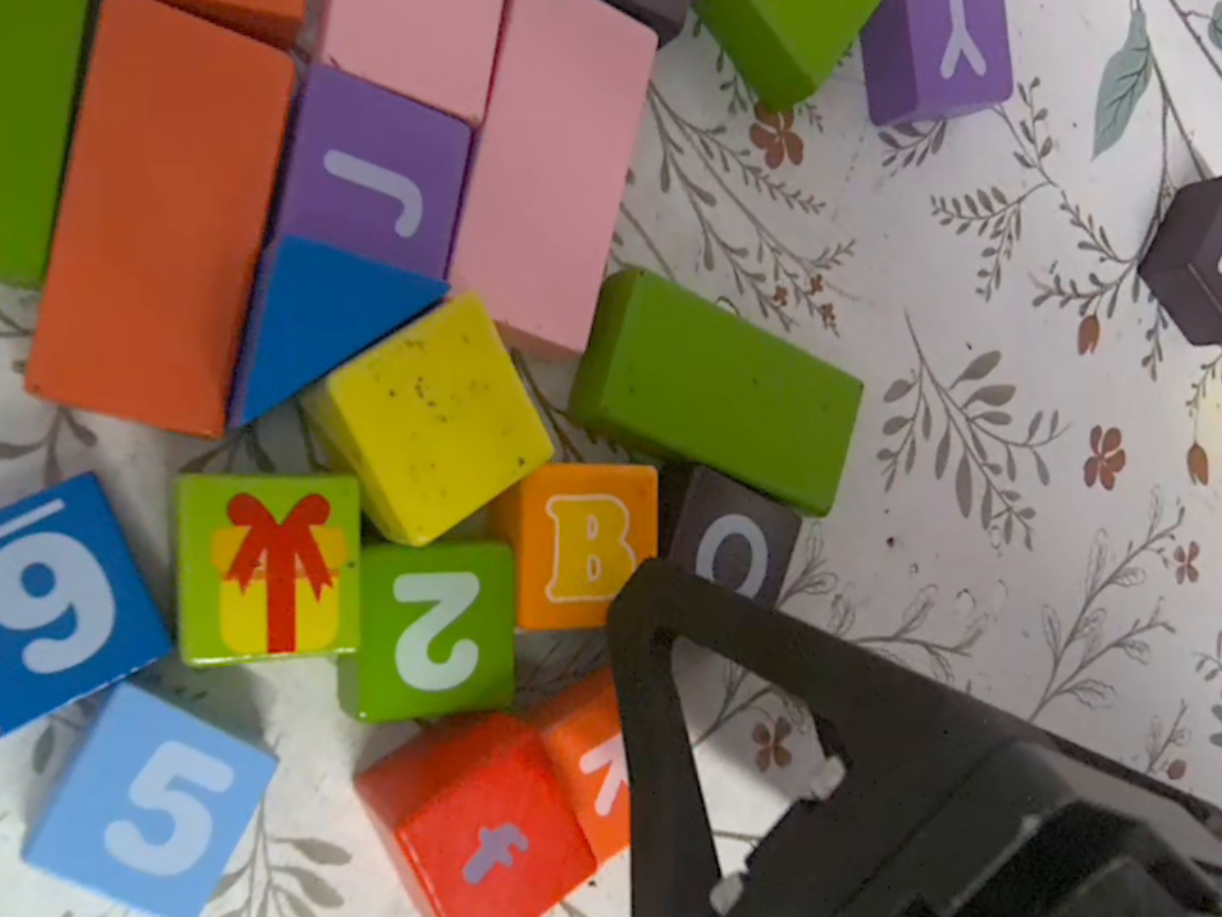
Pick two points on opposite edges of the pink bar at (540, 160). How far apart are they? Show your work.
Real size ≈ 2.9 cm
Opposite edges: (474, 146), (626, 179)
Size in the image = √((626 − 474)² + (179 − 146)²) = 156 px
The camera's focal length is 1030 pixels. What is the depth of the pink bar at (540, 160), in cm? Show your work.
Distance = focal length × real size / size in the image = 1030 × 2.9 / 156 = 19.1 cm
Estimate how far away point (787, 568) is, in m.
0.219
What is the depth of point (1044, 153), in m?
0.263
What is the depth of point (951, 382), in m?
0.255
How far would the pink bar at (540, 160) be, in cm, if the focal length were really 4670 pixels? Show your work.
Distance = focal length × real size / size in the image = 4670 × 2.9 / 156 = 86.8 cm
